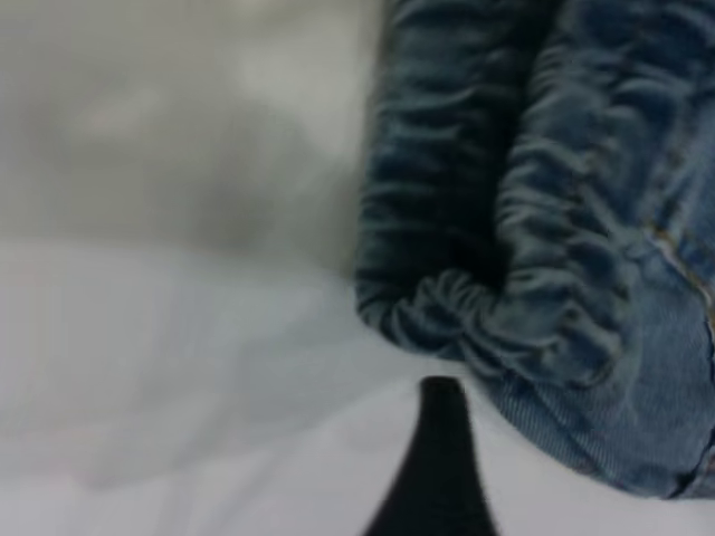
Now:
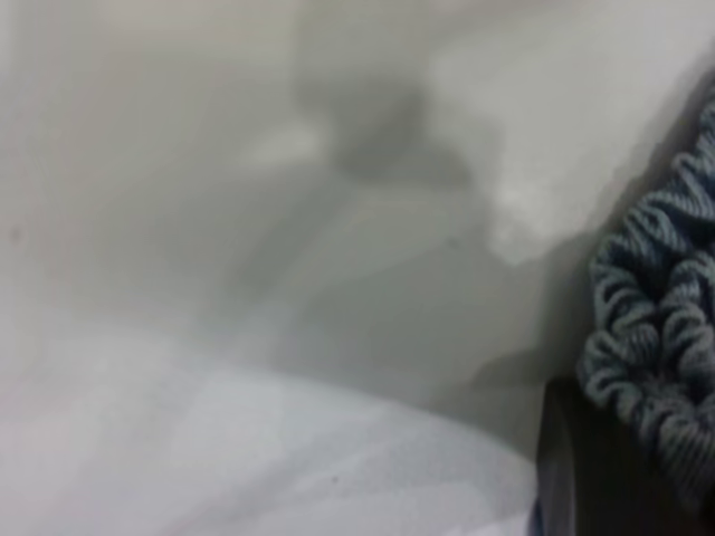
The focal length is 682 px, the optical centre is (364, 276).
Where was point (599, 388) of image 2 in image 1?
moved
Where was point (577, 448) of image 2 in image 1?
on the gripper
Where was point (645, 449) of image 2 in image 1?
on the gripper
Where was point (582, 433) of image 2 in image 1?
on the gripper
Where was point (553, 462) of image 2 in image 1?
on the gripper
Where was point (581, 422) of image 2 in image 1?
on the gripper
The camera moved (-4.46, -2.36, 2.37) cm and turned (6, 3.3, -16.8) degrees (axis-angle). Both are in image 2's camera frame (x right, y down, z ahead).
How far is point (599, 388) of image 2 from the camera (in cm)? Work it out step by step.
Same point in image 1: it moved, so can't triangulate
Estimated depth ≈ 11.7 cm
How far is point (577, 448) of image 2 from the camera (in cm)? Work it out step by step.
Same point in image 1: it moves with the camera, so can't triangulate
Estimated depth ≈ 10.1 cm
